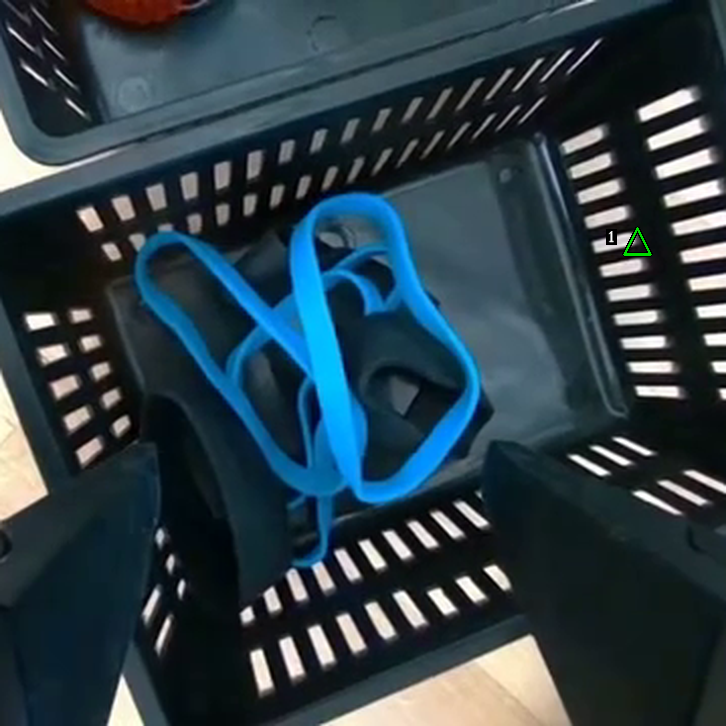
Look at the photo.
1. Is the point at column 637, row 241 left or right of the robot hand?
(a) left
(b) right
b
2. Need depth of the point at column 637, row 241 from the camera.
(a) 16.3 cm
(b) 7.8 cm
a
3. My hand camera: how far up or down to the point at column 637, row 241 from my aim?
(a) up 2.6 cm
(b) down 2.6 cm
a
